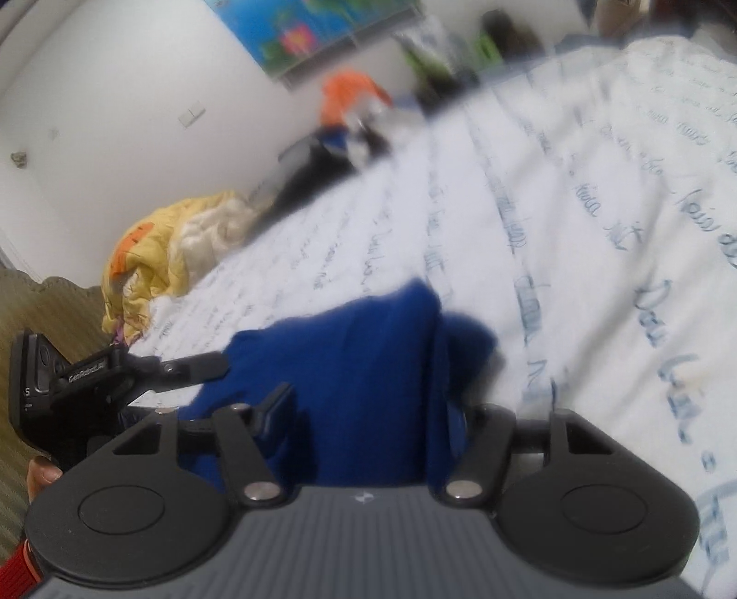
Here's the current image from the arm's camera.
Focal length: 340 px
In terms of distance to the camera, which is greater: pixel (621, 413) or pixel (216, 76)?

It would be pixel (216, 76).

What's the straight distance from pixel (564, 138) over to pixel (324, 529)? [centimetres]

About 35.9 centimetres, straight-line.

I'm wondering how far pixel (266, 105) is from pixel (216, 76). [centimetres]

Roughly 40.9 centimetres in a straight line.

